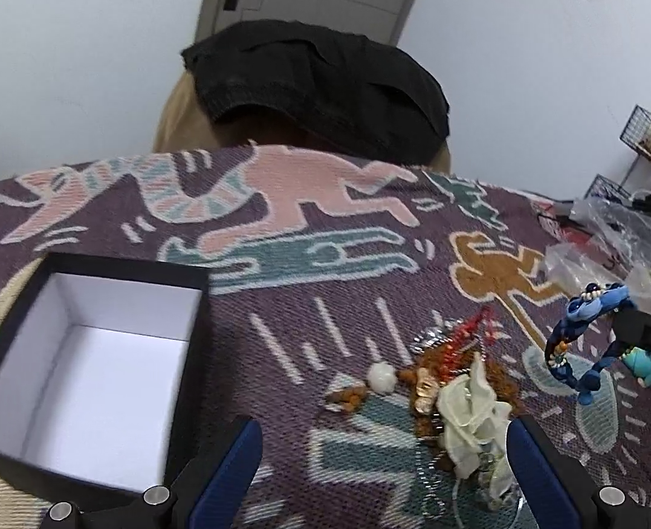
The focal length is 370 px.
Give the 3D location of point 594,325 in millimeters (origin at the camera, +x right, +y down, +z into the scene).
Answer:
(289, 58, 323)

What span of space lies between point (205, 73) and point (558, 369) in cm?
54.9

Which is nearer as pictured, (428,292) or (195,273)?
(195,273)

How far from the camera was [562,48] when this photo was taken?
0.781m

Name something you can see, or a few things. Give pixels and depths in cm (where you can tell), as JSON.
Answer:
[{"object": "patterned blanket", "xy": [319, 285], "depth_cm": 27.6}, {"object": "blue braided bracelet", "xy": [591, 340]}, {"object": "black box", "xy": [77, 358], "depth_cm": 18.2}]

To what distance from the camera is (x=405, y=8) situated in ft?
4.544

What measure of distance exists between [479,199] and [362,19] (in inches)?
53.46

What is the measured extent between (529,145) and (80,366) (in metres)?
1.140

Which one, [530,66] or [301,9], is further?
[301,9]

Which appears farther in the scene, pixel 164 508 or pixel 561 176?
pixel 561 176

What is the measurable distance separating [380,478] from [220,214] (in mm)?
254

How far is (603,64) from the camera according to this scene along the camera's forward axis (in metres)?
0.674

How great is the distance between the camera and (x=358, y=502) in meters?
0.155

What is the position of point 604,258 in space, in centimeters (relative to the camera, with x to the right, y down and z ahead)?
(34.0, -2.0, 36.6)

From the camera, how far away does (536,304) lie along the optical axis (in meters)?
0.325

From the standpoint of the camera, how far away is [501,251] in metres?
0.384

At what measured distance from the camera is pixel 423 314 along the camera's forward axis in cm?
27.7

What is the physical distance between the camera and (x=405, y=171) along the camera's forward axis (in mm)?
450
